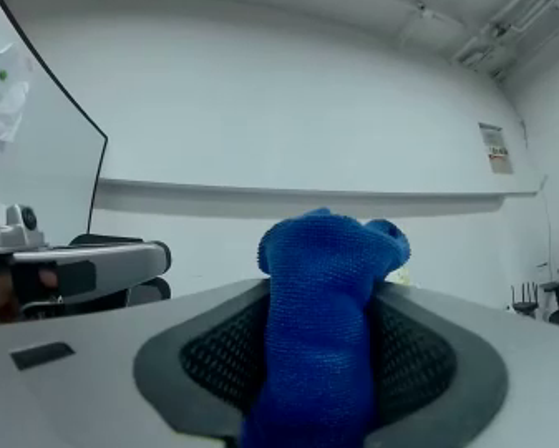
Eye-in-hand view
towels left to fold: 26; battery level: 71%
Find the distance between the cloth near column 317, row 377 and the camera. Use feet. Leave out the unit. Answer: 0.3
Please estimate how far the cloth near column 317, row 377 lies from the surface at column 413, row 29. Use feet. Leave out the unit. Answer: 8.8
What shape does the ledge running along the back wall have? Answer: A long, thin horizontal strip
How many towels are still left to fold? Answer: There are 26 towels left to fold.
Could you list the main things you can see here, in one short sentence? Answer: I can see a blue cloth, dark gripper fingers, part of another device on the left, a pale tabletop, and a white wall with a ledge.
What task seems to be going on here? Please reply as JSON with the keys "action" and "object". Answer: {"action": "holding or picking up", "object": "blue cloth"}
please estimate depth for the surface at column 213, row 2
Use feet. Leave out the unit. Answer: 5.2
